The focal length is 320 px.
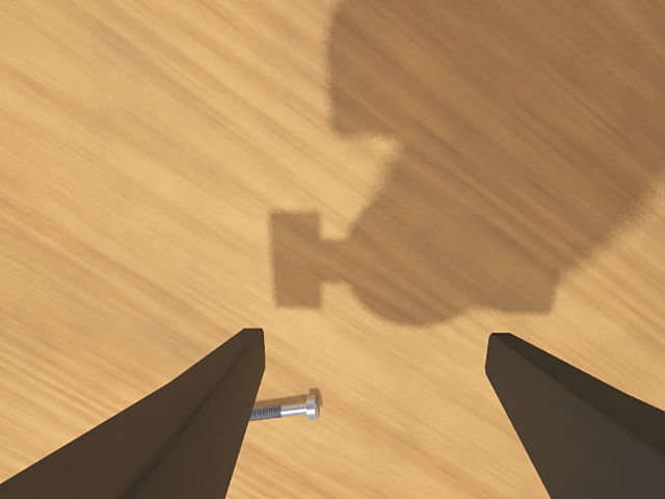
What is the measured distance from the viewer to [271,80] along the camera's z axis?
0.391 feet

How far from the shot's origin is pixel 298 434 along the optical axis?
0.168m

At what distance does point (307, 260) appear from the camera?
0.139 m

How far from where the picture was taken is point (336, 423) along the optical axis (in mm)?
165

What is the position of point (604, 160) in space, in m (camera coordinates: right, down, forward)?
(0.103, -0.034, 0.122)

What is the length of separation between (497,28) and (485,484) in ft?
0.700

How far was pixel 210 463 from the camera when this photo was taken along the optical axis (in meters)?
0.062

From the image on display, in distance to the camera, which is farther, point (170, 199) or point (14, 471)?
point (14, 471)

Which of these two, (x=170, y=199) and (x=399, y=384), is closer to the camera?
(x=170, y=199)

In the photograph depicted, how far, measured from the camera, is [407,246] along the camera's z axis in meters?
0.135

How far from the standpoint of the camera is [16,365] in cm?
16.4

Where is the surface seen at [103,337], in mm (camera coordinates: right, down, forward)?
(-112, 43, 156)

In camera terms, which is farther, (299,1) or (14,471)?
(14,471)

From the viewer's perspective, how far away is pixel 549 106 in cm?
11.7

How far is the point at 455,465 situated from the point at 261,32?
21.9 cm

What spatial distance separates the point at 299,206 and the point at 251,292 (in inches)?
1.80

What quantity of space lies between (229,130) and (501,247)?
12.0 cm

